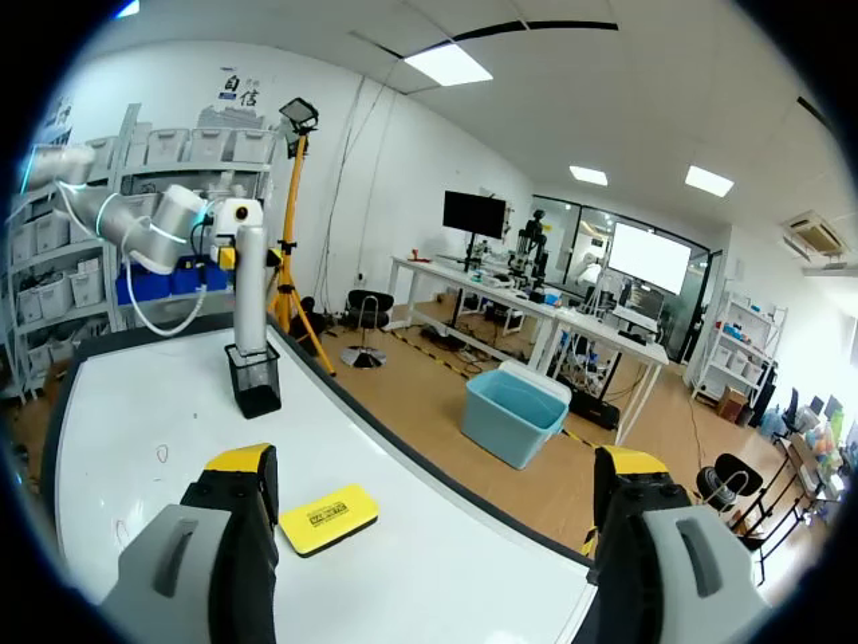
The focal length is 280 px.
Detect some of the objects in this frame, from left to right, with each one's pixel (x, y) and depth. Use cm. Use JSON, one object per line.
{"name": "white storage bin", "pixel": [250, 145], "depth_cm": 126.9}
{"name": "yellow whiteboard eraser", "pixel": [310, 529], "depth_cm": 21.1}
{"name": "black stool", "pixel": [368, 309], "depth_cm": 186.8}
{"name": "black computer monitor", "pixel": [479, 215], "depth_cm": 235.0}
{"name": "light blue plastic bin", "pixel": [510, 417], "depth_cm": 132.3}
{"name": "white display screen", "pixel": [636, 252], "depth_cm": 159.3}
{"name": "white desk", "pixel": [650, 354], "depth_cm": 129.3}

